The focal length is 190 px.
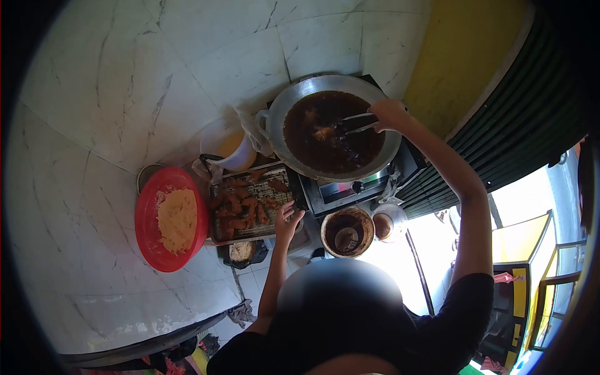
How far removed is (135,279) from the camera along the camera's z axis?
1.695 feet

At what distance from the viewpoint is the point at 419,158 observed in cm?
52.5

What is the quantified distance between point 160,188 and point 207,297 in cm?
73.4

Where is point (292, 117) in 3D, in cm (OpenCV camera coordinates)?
(-2.2, -23.4, 64.5)

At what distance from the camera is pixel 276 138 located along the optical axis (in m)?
0.59

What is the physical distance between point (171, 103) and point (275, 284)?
67.1 centimetres

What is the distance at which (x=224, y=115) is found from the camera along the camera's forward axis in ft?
2.29

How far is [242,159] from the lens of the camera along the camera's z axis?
73.8 cm

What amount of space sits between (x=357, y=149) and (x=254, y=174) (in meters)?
0.42

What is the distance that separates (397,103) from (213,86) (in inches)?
22.62

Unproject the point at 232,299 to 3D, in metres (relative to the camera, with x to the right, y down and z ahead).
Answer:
(-0.493, 0.854, 1.179)

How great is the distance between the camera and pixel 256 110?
0.73 m

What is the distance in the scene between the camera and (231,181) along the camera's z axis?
763mm

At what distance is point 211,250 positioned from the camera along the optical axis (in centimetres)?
125.5

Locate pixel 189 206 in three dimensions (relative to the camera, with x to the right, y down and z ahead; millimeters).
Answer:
(-527, 103, 809)

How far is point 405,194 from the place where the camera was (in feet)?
3.54

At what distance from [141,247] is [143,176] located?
1.178 feet

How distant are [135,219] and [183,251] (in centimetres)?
29.3
